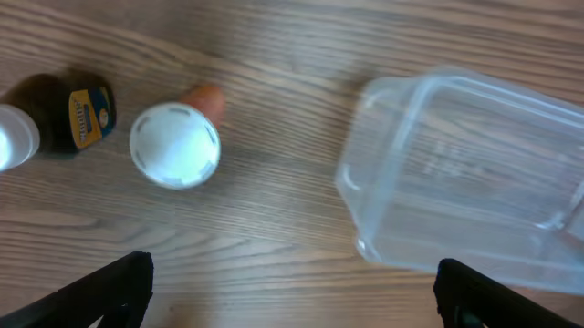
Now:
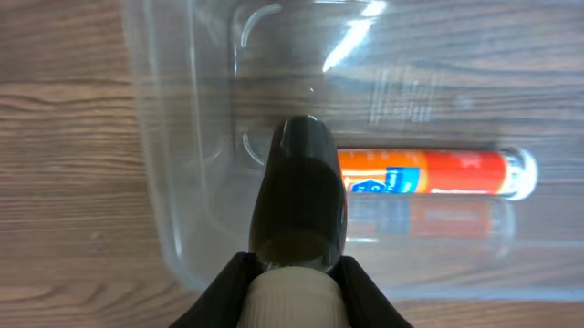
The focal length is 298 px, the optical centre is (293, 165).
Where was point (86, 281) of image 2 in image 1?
[133, 219]
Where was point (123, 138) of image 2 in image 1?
[228, 105]
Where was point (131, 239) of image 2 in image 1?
[195, 189]
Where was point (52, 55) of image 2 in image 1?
[204, 26]
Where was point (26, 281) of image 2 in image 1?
[75, 208]
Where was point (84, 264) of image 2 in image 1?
[140, 203]
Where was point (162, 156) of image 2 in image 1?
[253, 127]
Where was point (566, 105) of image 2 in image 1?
[509, 162]
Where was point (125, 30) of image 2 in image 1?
[267, 28]
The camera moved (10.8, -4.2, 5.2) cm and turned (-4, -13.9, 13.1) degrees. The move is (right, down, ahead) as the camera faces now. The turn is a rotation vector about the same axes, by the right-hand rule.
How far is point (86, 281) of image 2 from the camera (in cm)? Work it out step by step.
Match in image 1: (133, 219)
Lens distortion: small
Without the rotation = (133, 219) rotated by (4, 13.9, -13.1) degrees = (230, 218)
Disparity in x = 230 − 86 = 144 px
Pixels from centre = 230 − 293 = -63 px
Depth = (focal length × move right − pixels from centre × move ahead) / disparity = (298 × 10.8 − (-63) × 5.2) / 144 = (3218.4 − (-327.6)) / 144 = 3546 / 144 = 24.6 cm
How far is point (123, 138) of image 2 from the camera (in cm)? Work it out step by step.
Match in image 1: (228, 105)
Lens distortion: small
Without the rotation = (228, 105) rotated by (4, 13.9, -13.1) degrees = (286, 93)
Disparity in x = 286 − 123 = 163 px
Pixels from centre = 286 − 293 = -7 px
Depth = (focal length × move right − pixels from centre × move ahead) / disparity = (298 × 10.8 − (-7) × 5.2) / 163 = (3218.4 − (-36.4)) / 163 = 3254.8 / 163 = 20.0 cm
